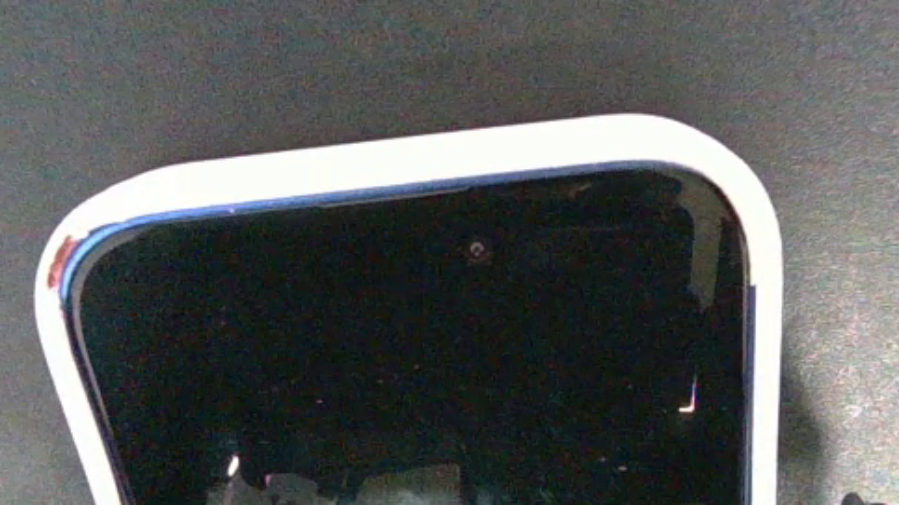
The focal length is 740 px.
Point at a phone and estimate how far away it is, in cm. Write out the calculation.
Position in the image: (419, 405)
Edge pixels: (72, 426), (775, 421)
Apparent size = √((775 - 72)² + (426 - 421)²) = 703 px
Actual size ≈ 7.9 cm
Distance from the camera = focal length · actual size / apparent size = 740 · 7.9 / 703 = 8.3 cm
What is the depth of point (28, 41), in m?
0.074
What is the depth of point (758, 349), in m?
0.079
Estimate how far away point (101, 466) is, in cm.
8.2
